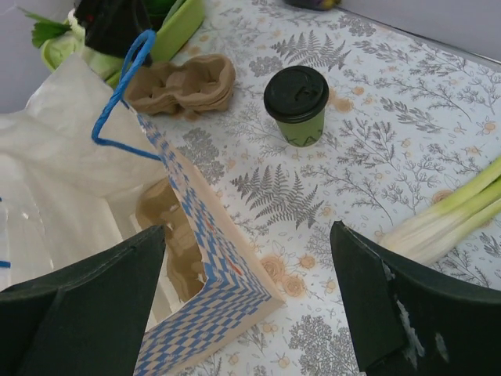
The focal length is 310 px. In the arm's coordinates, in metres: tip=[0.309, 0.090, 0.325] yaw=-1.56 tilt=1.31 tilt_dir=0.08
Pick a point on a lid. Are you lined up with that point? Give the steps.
Lid: pixel (296, 93)
Spot straight below the gripper: (306, 296)
Error right in the picture: about 0.015 m, ignoring height (the point only appears left of the landing spot because of the viewpoint)
Error up in the picture: about 0.250 m
Picture right, in the arm's axes = (cos(yaw), sin(yaw)) = (cos(-1.56), sin(-1.56)) = (0.011, -1.000)
Picture up, in the arm's axes = (-sin(yaw), cos(yaw)) = (1.000, 0.011)
Move = error right * picture right + error up * picture up = 0.015 * (0.011, -1.000) + 0.250 * (1.000, 0.011) = (0.250, -0.012) m
Goal = tip + move = (0.309, 0.090) + (0.250, -0.012) = (0.559, 0.078) m
Length of the move = sqrt(0.250^2 + (-0.012)^2) = 0.250 m
Lined up (within 0.02 m)? 0.250 >= 0.02, so no
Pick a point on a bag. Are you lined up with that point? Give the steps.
Bag: pixel (70, 189)
Spot straight below the gripper: (306, 296)
Error right in the picture: about -0.293 m
Error up in the picture: about 0.127 m
Picture right, in the arm's axes = (cos(yaw), sin(yaw)) = (cos(-1.56), sin(-1.56)) = (0.011, -1.000)
Picture up, in the arm's axes = (-sin(yaw), cos(yaw)) = (1.000, 0.011)
Move = error right * picture right + error up * picture up = -0.293 * (0.011, -1.000) + 0.127 * (1.000, 0.011) = (0.124, 0.294) m
Goal = tip + move = (0.309, 0.090) + (0.124, 0.294) = (0.433, 0.384) m
Length of the move = sqrt(0.124^2 + 0.294^2) = 0.319 m
Lined up (within 0.02 m)? 0.319 >= 0.02, so no
